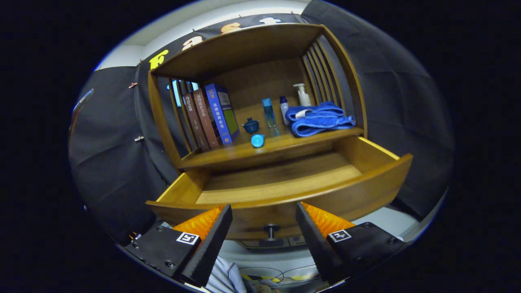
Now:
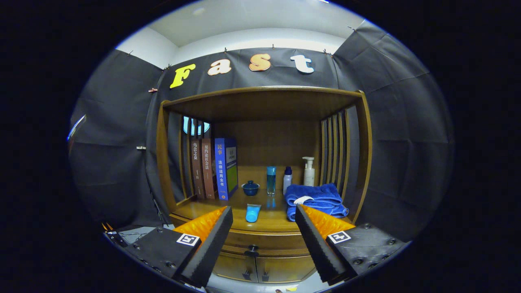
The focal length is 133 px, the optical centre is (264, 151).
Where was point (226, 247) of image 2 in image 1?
[241, 184]
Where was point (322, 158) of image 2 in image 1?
[313, 88]
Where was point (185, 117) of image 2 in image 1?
[173, 79]
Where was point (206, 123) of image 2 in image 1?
[194, 83]
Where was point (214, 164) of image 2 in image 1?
[210, 109]
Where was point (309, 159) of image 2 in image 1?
[300, 86]
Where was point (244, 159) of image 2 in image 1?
[238, 103]
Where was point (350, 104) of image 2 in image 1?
[318, 35]
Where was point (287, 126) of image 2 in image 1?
[271, 66]
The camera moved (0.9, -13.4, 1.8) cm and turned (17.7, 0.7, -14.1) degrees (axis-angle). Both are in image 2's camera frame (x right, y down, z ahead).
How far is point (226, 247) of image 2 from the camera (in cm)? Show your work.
Same point in image 1: (241, 184)
Lens distortion: too large to triangulate
Depth ≈ 26.4 cm
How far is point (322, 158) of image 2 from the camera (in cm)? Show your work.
Same point in image 1: (313, 88)
Lens distortion: too large to triangulate
Depth ≈ 55.6 cm
